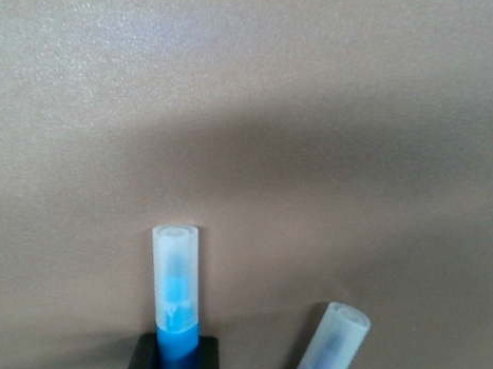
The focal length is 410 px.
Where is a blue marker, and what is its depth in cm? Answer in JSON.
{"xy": [175, 241], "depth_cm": 13.8}
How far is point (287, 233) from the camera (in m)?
0.14
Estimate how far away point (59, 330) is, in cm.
15.8
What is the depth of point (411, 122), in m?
0.13
